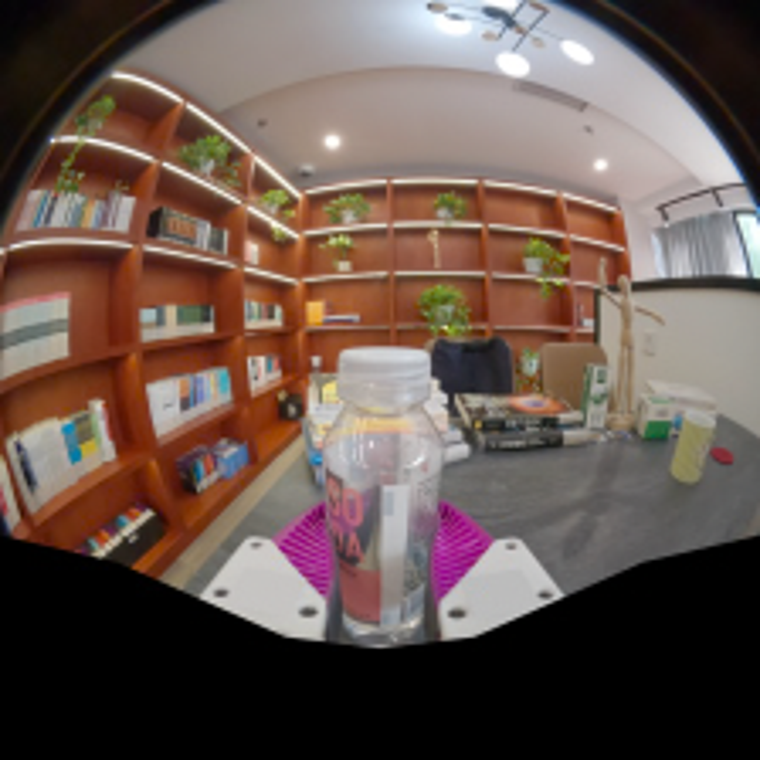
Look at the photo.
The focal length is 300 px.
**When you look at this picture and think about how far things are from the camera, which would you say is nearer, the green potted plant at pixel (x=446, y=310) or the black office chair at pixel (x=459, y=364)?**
The black office chair.

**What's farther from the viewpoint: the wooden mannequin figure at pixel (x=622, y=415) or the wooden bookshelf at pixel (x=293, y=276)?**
The wooden bookshelf.

